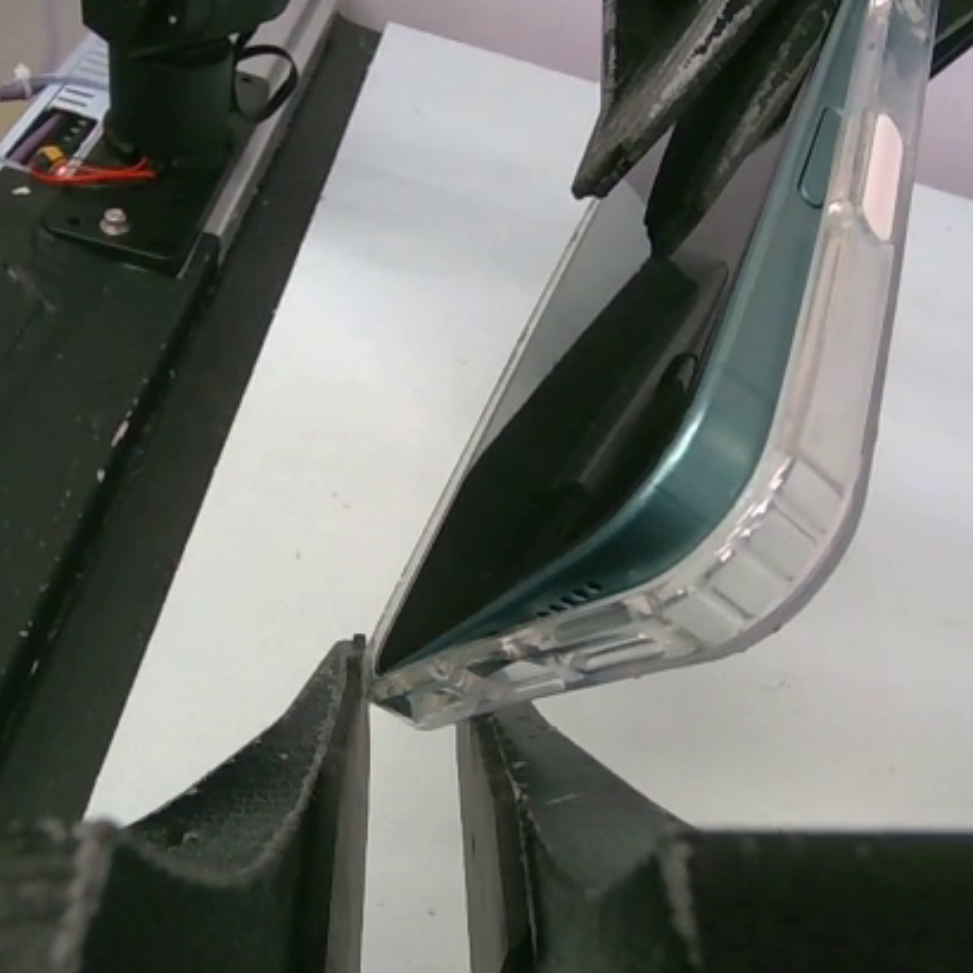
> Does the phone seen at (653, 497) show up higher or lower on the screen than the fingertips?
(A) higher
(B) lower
(A) higher
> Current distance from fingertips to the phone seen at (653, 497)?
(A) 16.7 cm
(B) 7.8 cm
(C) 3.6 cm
(B) 7.8 cm
